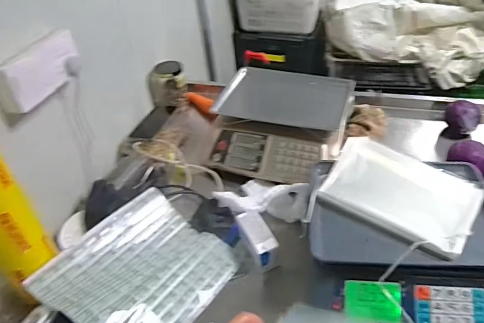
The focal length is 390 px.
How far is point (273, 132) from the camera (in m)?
0.997
